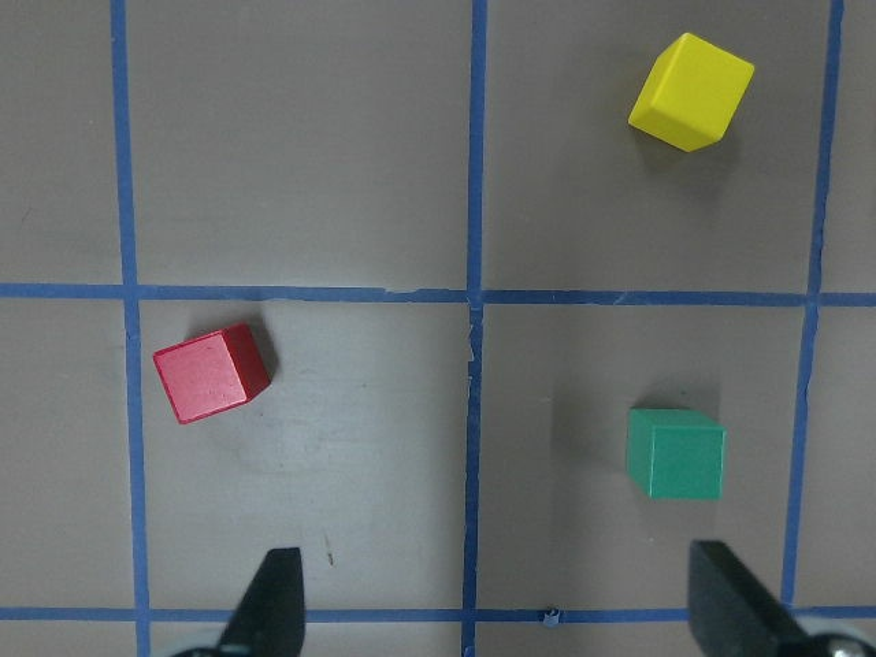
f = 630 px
1. To tow the green block located at [674, 445] toward the nearer side edge of the picture, do you pull it left?
no
2. A point one quarter of the way from the red block located at [214, 372] toward the green block located at [674, 445] lies on which side of the red block located at [214, 372], right or left?
right
3. If you ran np.fliplr on the photo, which side would the red block located at [214, 372] appear on, right or left?
right
